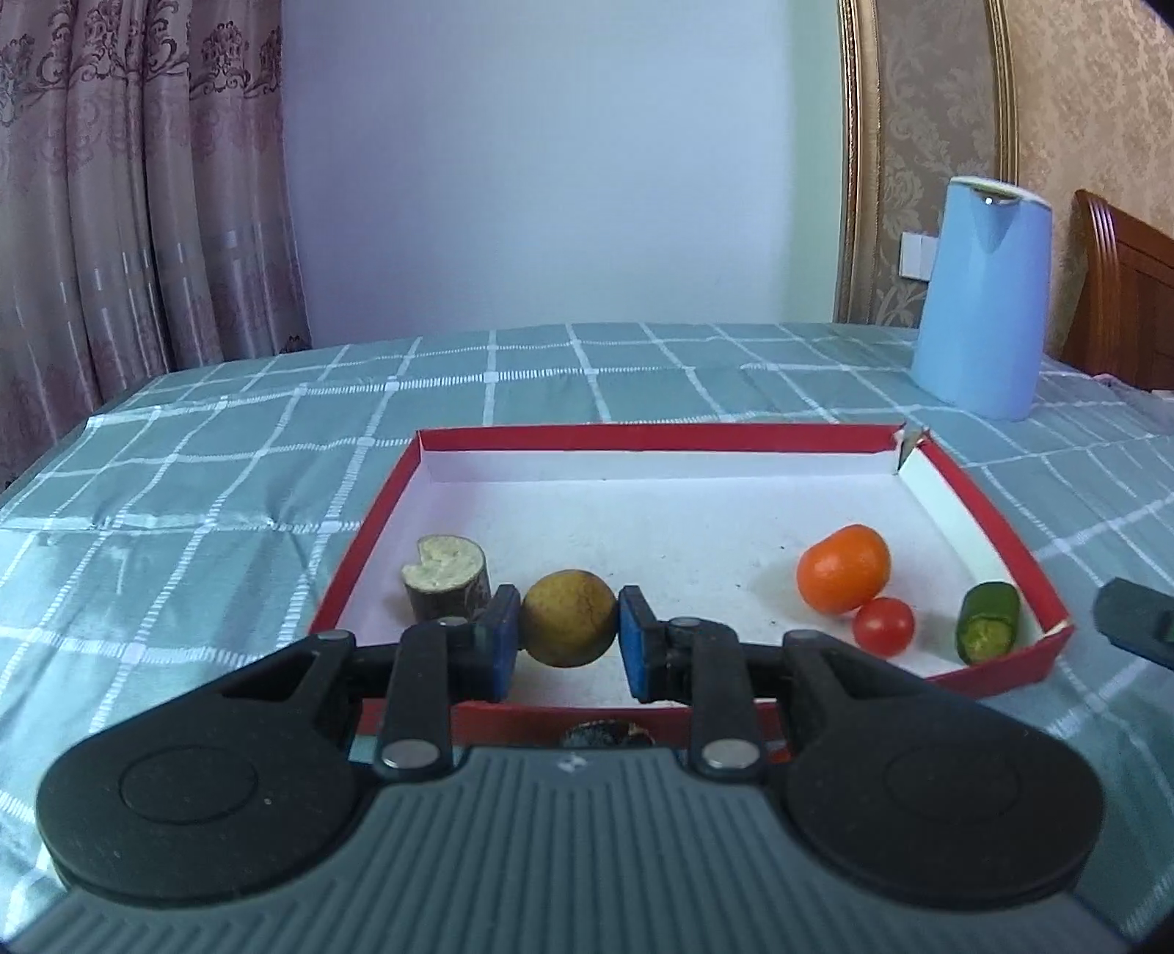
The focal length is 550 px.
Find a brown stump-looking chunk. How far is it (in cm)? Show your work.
Pixel: (445, 579)
Endpoints: (401, 579), (487, 574)
Apparent size = √((487 - 401)² + (579 - 574)²) = 86 px
True size ≈ 3.4 cm
Distance from the camera = focal length × true size / apparent size = 550 × 3.4 / 86 = 21.7 cm
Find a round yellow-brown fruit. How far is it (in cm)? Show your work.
Pixel: (569, 617)
Endpoints: (568, 569), (568, 668)
Apparent size = 668 - 569 = 99 px
True size ≈ 2.5 cm
Distance from the camera = focal length × true size / apparent size = 550 × 2.5 / 99 = 13.9 cm
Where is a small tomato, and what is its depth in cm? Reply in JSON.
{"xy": [883, 626], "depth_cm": 18.8}
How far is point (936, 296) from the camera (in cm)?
44.5
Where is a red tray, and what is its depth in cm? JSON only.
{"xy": [366, 542], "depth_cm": 23.4}
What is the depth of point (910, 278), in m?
0.876
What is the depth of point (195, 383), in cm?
54.0
